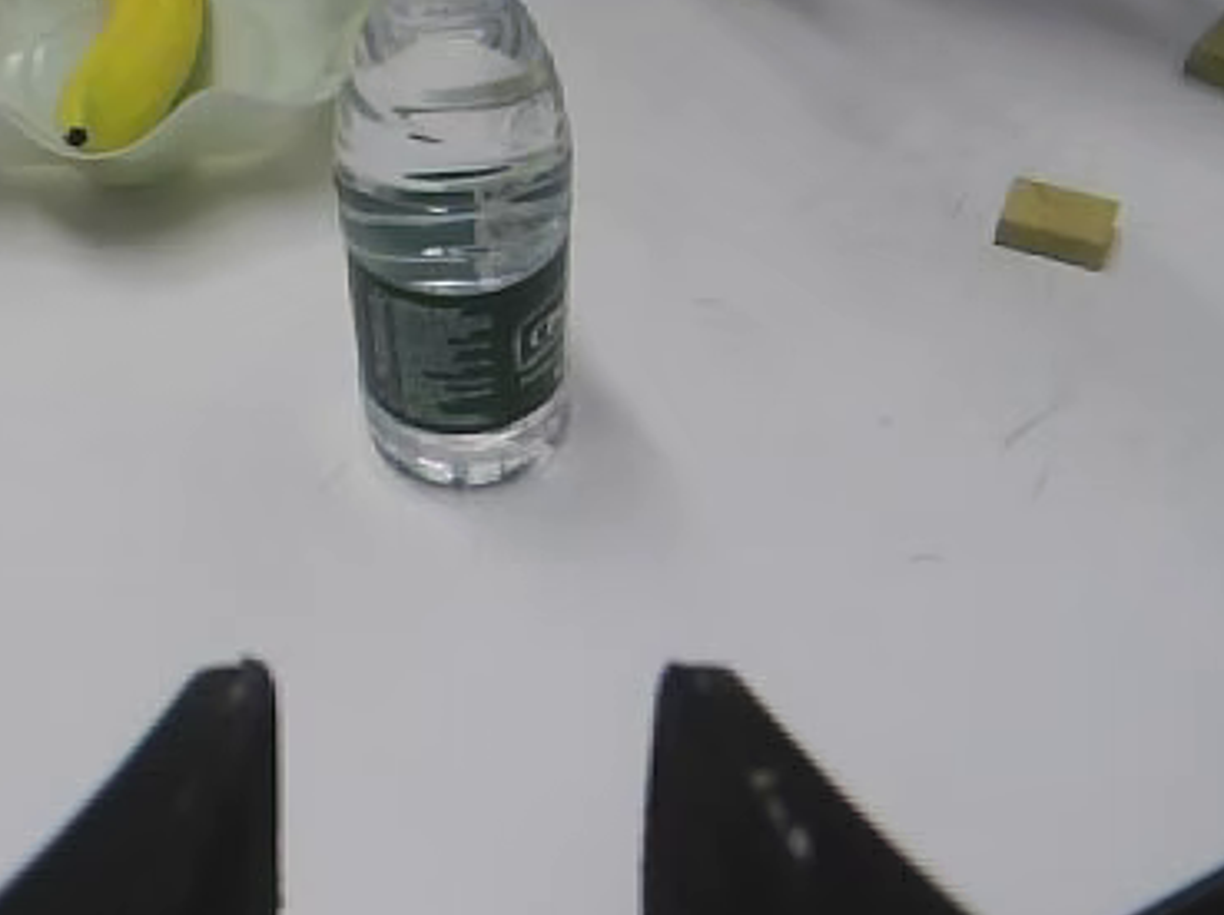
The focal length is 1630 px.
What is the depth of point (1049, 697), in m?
0.40
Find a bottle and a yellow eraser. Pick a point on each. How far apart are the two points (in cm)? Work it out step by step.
Bottle: at (456, 124), depth ≈ 36.8 cm
Yellow eraser: at (1066, 223), depth ≈ 49.6 cm
Offset in the image plane ≈ 18.8 cm
Depth offset = 49.6 - 36.8 = 12.8 cm
Total distance = √(offset in the image plane² + depth offset²) = √(18.8² + 12.8²) = 22.7 cm
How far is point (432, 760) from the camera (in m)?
0.40
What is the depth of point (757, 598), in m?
0.42
